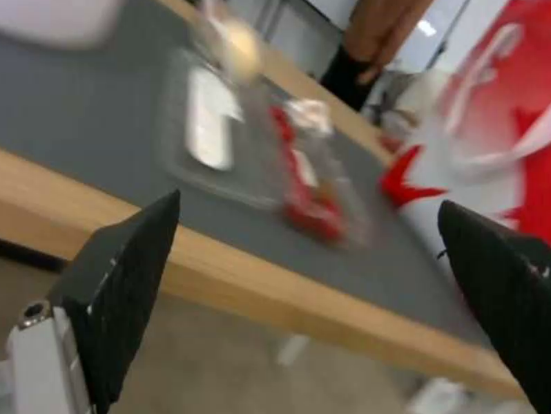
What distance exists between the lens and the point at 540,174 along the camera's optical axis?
379 mm

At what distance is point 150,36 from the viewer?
41.6 cm

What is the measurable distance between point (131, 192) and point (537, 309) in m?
0.226

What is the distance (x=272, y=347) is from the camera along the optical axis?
1.457 m

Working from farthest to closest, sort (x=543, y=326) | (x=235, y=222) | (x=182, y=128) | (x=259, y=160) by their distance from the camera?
(x=259, y=160) > (x=182, y=128) > (x=235, y=222) > (x=543, y=326)

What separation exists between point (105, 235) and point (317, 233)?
0.828 feet

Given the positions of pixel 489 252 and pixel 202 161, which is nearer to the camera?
pixel 489 252

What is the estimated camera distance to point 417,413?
5.736 ft

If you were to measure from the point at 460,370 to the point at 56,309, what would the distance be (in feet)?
1.334

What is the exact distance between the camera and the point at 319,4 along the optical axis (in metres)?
2.827

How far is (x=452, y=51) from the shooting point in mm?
3119

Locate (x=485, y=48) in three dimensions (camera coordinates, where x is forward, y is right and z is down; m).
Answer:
(0.463, 0.295, -0.167)

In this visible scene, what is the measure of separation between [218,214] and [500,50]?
397 mm

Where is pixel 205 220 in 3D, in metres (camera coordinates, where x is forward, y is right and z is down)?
(0.260, -0.054, 0.008)

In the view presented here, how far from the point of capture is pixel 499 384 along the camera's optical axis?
1.343ft

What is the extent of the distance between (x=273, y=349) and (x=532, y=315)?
4.731ft

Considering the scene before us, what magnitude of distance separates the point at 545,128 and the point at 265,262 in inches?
12.59

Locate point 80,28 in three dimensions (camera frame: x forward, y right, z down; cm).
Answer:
(27.9, -16.1, -11.0)

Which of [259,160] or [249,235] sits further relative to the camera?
[259,160]

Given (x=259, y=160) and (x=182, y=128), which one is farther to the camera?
(x=259, y=160)

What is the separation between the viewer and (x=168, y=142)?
0.294 meters

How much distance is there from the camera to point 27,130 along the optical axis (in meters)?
0.214

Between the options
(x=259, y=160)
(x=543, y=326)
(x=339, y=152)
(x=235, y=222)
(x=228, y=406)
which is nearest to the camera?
(x=543, y=326)
